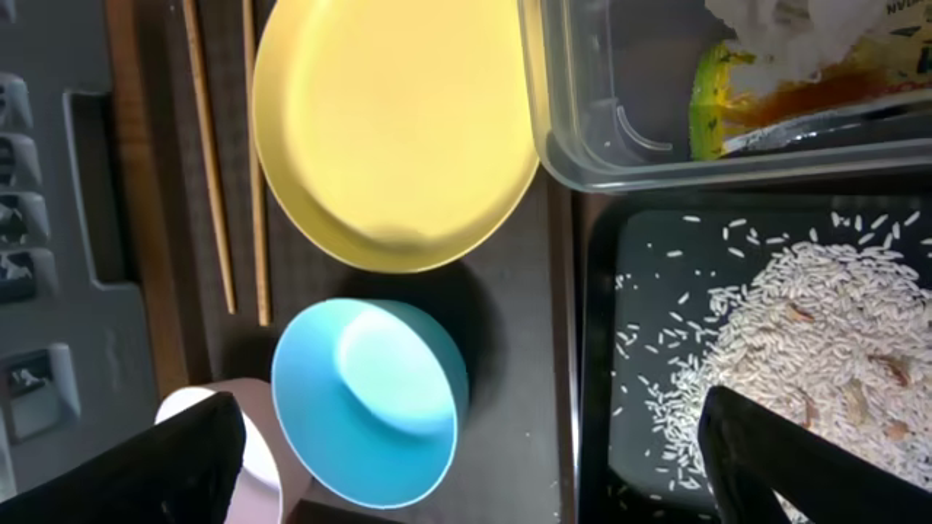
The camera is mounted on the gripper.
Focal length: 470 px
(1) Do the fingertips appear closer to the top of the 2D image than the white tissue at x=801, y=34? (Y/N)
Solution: N.
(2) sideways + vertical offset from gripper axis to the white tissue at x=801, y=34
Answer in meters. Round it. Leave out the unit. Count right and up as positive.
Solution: [0.12, 0.07]
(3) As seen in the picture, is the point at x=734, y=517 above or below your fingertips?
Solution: Below.
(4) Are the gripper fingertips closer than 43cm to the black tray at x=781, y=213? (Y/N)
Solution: Y.
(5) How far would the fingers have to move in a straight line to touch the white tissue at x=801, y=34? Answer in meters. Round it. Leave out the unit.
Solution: 0.17
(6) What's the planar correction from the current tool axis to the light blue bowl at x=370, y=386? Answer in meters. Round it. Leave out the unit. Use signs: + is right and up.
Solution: [-0.06, -0.13]
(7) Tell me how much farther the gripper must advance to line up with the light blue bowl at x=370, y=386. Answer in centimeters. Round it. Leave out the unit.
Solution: 17
